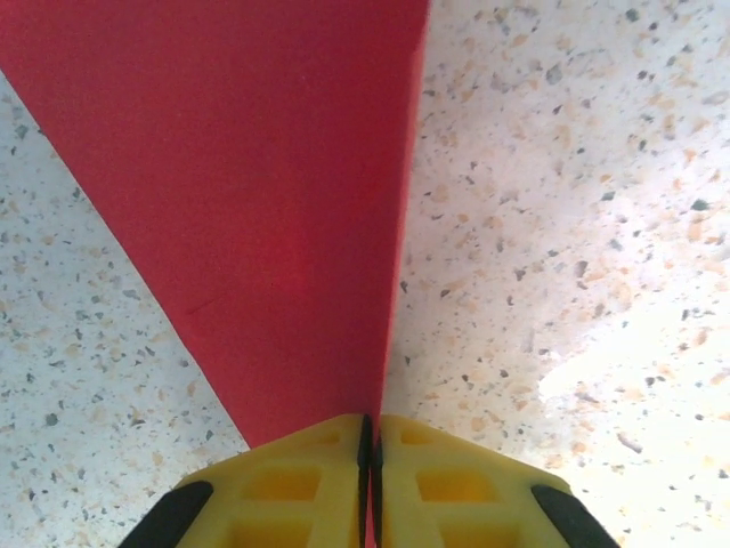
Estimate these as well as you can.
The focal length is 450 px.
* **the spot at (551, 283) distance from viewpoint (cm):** 9.5
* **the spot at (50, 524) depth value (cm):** 11.9
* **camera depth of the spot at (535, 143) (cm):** 9.2
